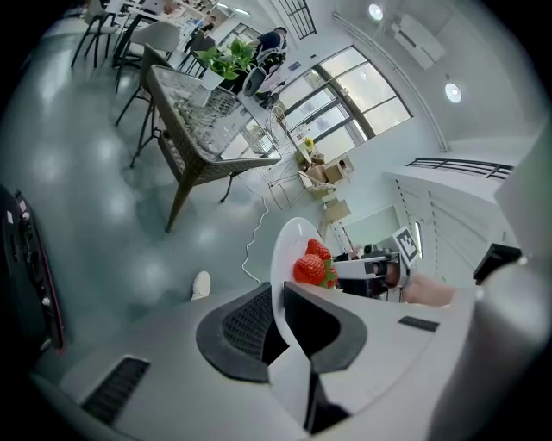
**Question:** What's the distance from my viewpoint to point 232,254? Reply in plain English.
**Answer:** Measured from the camera, point 232,254 is 965 millimetres away.

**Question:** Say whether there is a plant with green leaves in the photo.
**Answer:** Yes, there is a plant with green leaves on the glass-topped table.

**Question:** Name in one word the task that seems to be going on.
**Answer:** Grasping

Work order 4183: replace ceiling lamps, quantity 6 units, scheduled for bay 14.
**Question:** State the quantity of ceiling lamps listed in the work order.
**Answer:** 6 units

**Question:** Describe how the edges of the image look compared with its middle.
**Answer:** The corners are dark and the view is curved by a wide fisheye lens.

**Question:** Using depth, how far is point 256,241 from the strawberries at pixel 311,265? Reply in plain English.
**Answer:** The vector from point 256,241 to the strawberries at pixel 311,265 has a length of 1140 millimetres.

